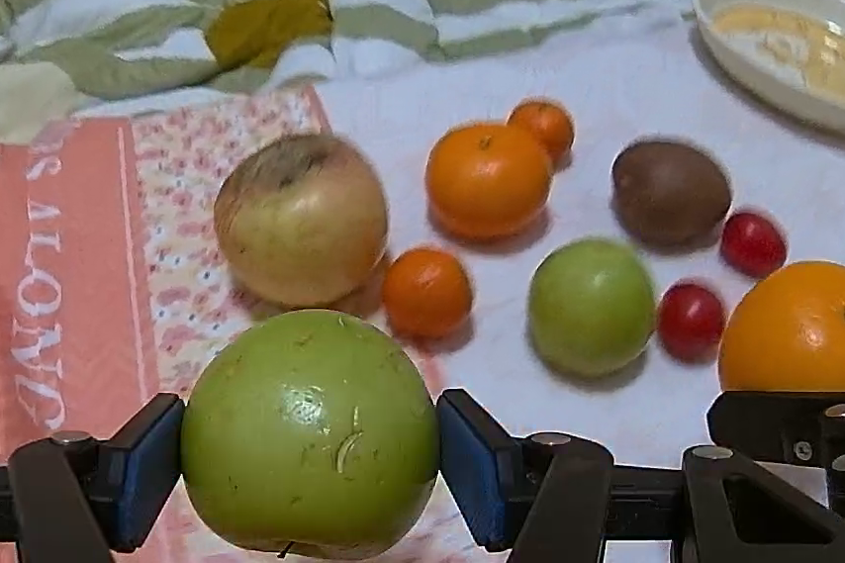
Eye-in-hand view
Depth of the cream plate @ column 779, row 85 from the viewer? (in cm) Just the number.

37.7

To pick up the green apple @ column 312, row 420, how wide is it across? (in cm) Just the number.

4.9

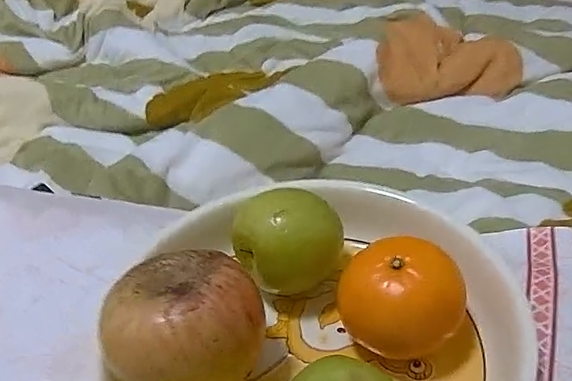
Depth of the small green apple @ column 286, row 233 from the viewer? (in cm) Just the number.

28.4

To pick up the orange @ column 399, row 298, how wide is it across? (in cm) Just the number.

5.6

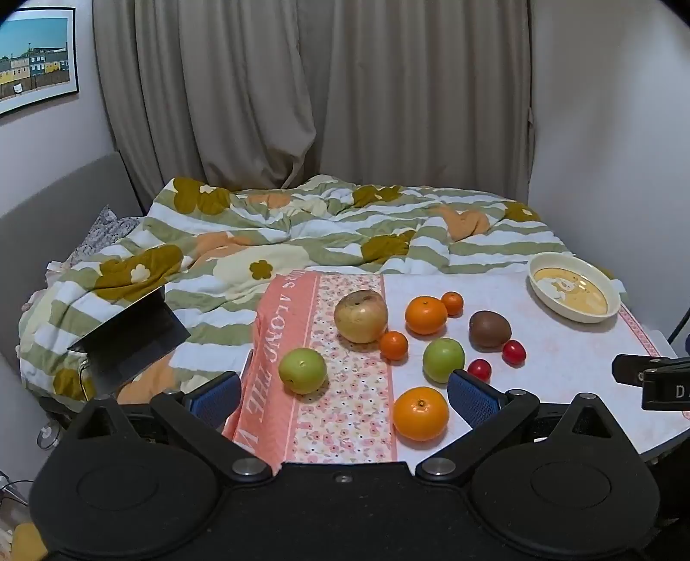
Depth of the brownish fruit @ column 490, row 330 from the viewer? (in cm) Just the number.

39.7

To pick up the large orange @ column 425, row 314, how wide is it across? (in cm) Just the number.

5.9

